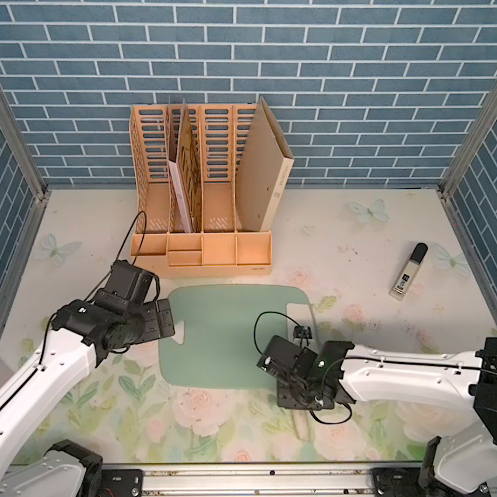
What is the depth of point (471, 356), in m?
0.49
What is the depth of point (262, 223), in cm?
100.1
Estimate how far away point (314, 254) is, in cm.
109.8
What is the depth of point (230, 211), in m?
1.21
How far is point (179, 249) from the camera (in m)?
1.03
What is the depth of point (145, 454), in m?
0.80
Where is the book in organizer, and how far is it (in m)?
(184, 172), 0.911 m
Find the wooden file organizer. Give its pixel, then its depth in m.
(186, 193), 0.952 m
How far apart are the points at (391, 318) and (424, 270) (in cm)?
17.5
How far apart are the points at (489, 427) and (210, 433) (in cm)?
51.4
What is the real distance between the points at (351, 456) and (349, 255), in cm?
46.9
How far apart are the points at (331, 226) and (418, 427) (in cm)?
51.3
